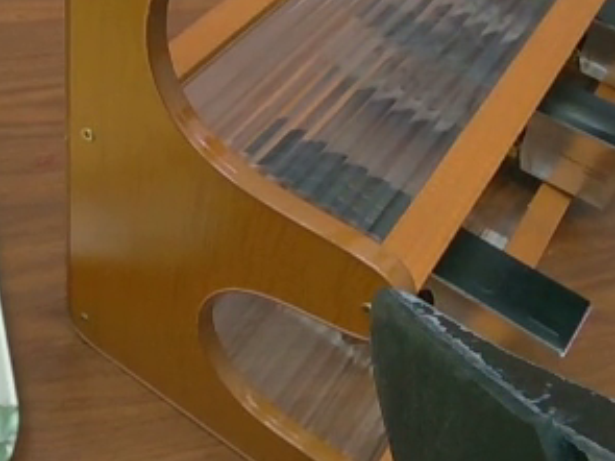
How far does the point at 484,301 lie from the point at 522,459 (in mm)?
318

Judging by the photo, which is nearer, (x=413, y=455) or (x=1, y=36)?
(x=413, y=455)

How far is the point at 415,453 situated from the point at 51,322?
33.6cm

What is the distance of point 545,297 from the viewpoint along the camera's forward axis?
0.42m

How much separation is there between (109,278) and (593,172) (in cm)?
30.6

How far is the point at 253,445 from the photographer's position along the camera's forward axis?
395 mm

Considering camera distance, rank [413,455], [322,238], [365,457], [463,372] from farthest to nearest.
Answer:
[365,457] > [322,238] > [413,455] > [463,372]

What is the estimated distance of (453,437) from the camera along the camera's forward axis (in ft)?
0.38

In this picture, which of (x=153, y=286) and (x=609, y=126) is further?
(x=609, y=126)

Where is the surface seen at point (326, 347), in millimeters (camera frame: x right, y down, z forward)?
(9, 62, 451)

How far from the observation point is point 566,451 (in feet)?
0.28

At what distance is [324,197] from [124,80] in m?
0.15

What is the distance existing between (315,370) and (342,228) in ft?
0.58

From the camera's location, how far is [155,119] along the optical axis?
0.28m

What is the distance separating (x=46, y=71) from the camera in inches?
21.59

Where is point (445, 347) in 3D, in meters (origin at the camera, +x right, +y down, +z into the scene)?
(0.018, 0.016, 0.117)

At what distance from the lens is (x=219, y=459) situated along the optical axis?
403 mm

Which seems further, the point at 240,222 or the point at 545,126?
the point at 545,126

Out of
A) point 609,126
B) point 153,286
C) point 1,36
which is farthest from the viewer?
point 1,36

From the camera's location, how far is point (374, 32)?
0.50 meters

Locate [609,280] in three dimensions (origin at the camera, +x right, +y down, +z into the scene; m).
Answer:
(0.182, 0.029, 0.534)

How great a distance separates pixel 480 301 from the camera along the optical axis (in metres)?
0.41
